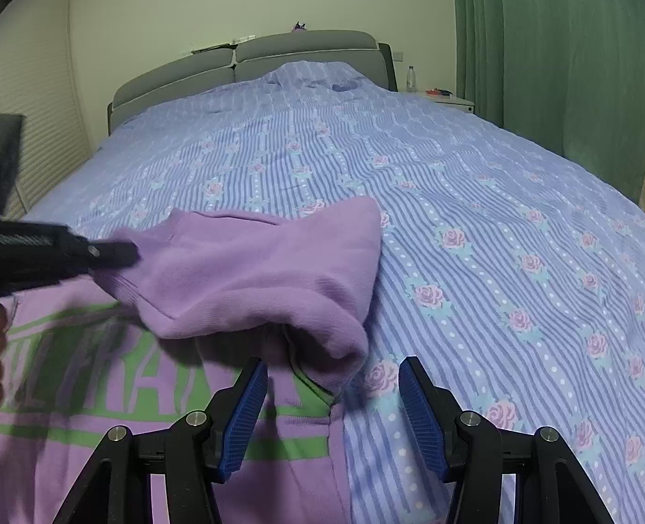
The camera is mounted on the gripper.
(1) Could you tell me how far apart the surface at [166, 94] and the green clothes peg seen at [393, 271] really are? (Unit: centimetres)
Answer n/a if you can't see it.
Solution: n/a
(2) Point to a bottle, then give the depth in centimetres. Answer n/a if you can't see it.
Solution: [411, 79], 172.2 cm
